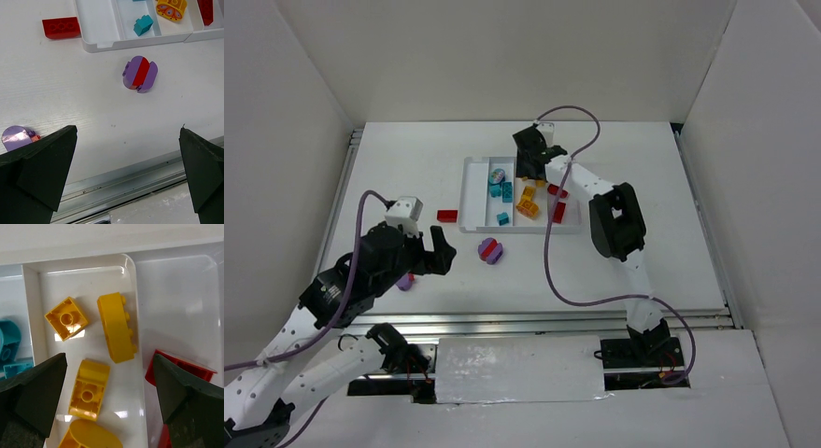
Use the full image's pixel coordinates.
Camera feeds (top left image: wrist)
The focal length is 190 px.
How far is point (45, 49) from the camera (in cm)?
36.1
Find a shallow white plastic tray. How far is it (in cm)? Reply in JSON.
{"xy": [125, 42], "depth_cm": 37.3}
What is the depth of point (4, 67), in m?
0.34
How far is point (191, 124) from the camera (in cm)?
41.7
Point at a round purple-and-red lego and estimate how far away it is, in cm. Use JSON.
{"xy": [140, 73], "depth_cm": 36.9}
